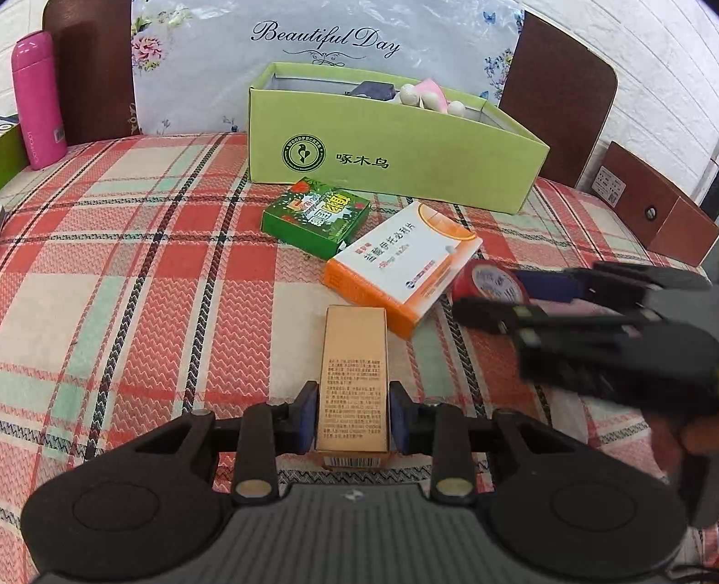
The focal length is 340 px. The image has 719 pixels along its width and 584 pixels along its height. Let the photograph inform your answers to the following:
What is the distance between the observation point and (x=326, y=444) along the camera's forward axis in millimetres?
122

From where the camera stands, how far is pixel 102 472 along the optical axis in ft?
0.161

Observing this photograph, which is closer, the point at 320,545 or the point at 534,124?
the point at 320,545

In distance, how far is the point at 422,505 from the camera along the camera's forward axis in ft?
0.176

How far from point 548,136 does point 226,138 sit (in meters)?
0.457

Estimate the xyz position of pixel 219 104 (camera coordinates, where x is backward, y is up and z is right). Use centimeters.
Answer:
(-35.4, 23.7, -17.3)

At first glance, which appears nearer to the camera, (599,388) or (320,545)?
(320,545)

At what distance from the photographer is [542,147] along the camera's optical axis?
10.76 inches

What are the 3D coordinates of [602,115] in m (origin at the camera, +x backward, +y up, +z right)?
(-0.395, 0.295, 0.399)

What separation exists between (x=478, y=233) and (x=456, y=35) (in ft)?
0.867

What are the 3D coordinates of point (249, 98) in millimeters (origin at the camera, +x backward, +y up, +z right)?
(-224, 151, -84)

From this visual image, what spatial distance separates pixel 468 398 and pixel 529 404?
0.142ft

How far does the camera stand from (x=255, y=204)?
0.260 meters

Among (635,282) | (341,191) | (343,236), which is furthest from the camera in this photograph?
(341,191)

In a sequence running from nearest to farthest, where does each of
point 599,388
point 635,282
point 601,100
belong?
point 599,388 → point 635,282 → point 601,100

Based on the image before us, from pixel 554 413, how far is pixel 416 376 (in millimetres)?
96

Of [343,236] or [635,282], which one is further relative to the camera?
[343,236]

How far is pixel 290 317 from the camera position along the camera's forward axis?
0.195 meters

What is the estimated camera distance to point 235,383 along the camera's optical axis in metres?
0.160

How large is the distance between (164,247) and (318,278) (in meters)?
0.115

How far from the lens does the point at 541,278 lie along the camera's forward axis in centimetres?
19.3

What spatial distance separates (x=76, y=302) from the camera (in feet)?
0.540

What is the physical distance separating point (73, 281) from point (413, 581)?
0.254 metres
